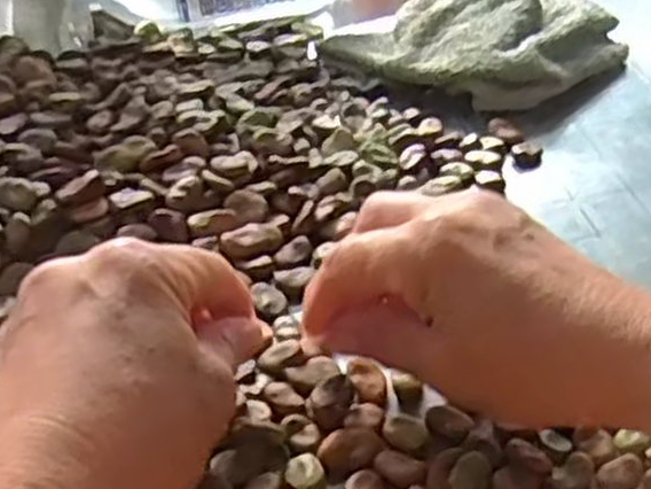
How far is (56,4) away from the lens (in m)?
0.538

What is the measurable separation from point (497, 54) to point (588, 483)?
0.269 meters

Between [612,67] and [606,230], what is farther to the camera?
[612,67]

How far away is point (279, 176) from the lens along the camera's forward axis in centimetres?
44.3

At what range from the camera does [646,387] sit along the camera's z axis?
26.0cm

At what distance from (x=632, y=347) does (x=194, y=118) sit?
265 mm

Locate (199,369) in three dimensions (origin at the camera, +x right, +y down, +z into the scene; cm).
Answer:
(-3.5, 3.5, 26.5)

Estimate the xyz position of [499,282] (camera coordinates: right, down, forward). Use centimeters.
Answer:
(5.2, 1.2, 27.3)

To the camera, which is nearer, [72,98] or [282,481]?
[282,481]

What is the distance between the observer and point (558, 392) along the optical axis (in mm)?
268

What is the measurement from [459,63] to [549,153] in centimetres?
7.1

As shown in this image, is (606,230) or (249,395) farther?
(606,230)

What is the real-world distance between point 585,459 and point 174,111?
0.266m

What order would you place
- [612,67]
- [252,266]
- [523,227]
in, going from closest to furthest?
[523,227] < [252,266] < [612,67]

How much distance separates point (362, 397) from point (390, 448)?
25mm

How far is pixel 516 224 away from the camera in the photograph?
0.292 meters

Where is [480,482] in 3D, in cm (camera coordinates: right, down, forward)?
(5.2, 8.0, 30.6)

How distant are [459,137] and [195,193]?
0.454 feet

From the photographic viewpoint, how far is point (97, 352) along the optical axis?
0.252 metres

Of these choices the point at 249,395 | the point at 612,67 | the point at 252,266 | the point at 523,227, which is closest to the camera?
the point at 523,227

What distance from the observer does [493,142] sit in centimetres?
47.2

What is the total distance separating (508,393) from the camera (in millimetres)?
273

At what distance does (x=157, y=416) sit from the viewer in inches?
9.83
